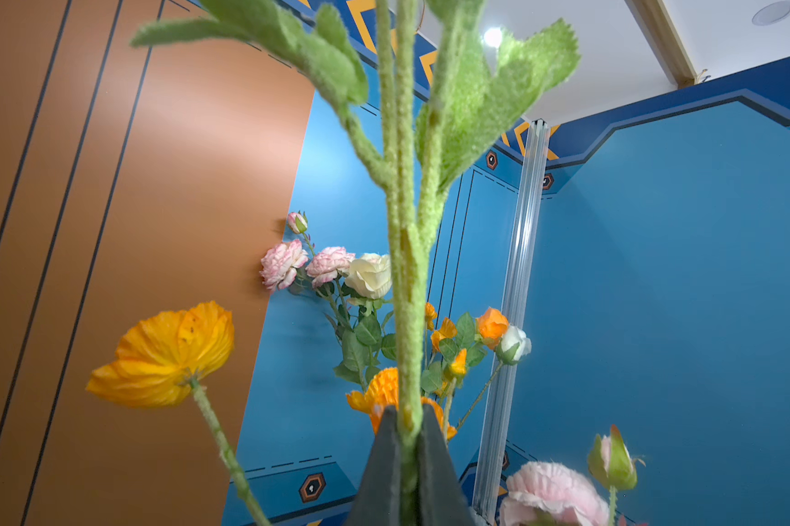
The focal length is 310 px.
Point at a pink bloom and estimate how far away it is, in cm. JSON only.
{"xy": [287, 257], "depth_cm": 42.9}
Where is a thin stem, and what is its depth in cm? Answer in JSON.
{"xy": [233, 467], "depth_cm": 14.9}
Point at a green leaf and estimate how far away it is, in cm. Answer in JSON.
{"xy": [384, 350], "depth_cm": 41.4}
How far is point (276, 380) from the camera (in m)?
0.490
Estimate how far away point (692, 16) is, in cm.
162.4
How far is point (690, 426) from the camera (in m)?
0.514
